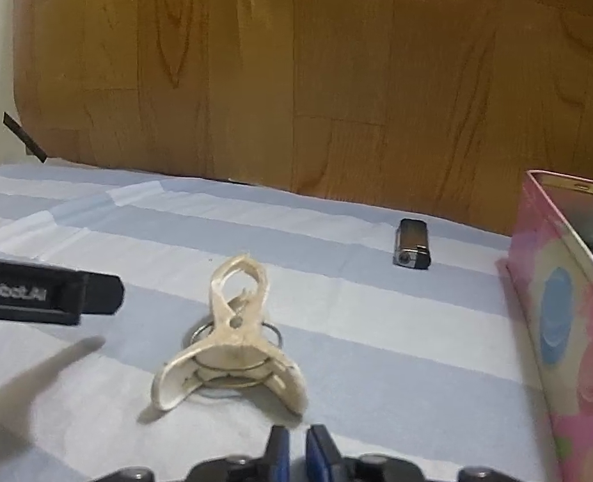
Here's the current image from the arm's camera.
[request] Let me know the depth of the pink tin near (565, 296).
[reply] about 18.0 cm
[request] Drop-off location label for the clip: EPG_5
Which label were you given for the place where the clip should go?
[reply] The clip should go to EPG_5.
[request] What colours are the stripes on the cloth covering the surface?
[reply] White and light blue-grey
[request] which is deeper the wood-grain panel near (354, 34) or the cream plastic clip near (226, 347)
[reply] the wood-grain panel
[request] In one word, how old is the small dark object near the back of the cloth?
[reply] Unknown
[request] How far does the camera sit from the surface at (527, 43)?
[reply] about 34.7 cm
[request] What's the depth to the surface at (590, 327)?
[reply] about 14.7 cm
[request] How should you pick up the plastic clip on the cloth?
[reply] Grip it gently around its body without squeezing the two flared ends hard, so it doesn't spring or slip.
